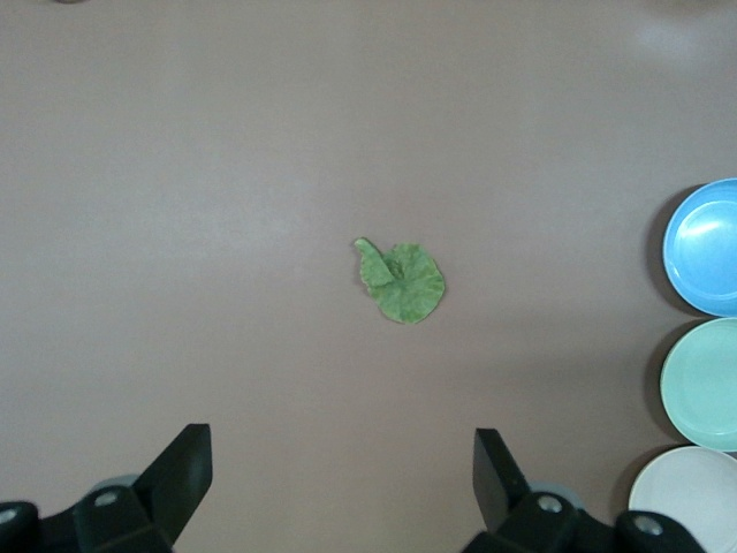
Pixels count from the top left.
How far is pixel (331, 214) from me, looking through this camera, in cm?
65.9 centimetres
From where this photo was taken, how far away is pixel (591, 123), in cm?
64.9 centimetres
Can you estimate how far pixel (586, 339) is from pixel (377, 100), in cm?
47.0 centimetres
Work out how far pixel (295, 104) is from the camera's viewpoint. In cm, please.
65.2 centimetres
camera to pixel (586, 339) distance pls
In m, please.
0.664 metres
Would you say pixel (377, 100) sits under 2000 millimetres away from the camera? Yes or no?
yes
